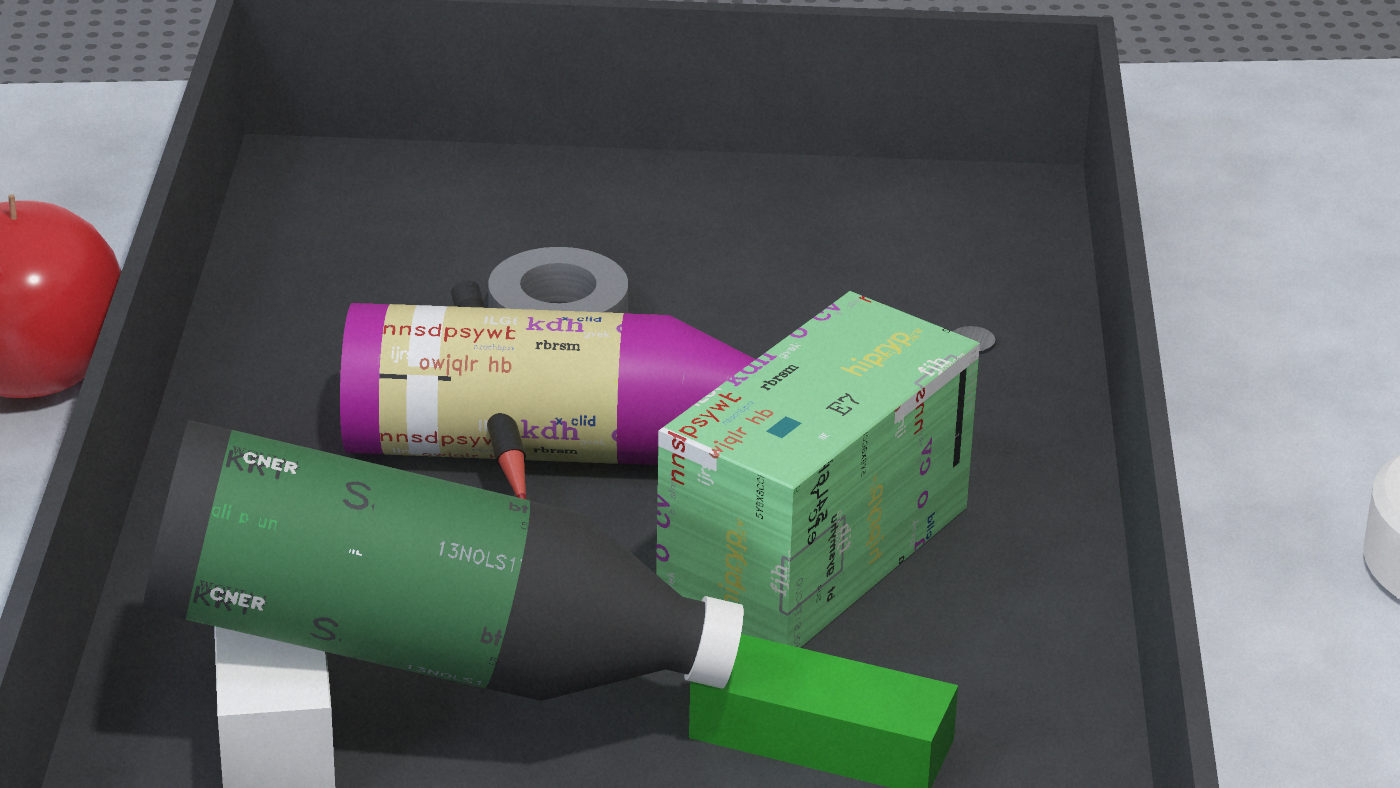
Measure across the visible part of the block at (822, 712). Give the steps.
True size ≈ 9.2 cm
Endpoints: (694, 682), (951, 743)
Apparent size = √((951 - 694)² + (743 - 682)²) = 264 px
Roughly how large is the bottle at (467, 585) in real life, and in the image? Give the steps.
True size ≈ 20.1 cm
Endpoints: (164, 514), (737, 649)
Apparent size = √((737 - 164)² + (649 - 514)²) = 589 px
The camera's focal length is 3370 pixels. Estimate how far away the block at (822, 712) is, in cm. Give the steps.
Distance from the camera = focal length · true size / apparent size = 3370 · 9.2 / 264 = 117.4 cm
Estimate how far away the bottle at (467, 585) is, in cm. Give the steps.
Distance from the camera = focal length · true size / apparent size = 3370 · 20.1 / 589 = 115.0 cm
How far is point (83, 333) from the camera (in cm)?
133.4
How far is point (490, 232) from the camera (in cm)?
147.7
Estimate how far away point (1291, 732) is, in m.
1.21
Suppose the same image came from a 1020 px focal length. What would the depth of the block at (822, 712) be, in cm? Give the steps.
Distance from the camera = focal length · true size / apparent size = 1020 · 9.2 / 264 = 35.5 cm
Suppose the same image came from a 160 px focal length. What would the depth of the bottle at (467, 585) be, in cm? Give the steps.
Distance from the camera = focal length · true size / apparent size = 160 · 20.1 / 589 = 5.5 cm
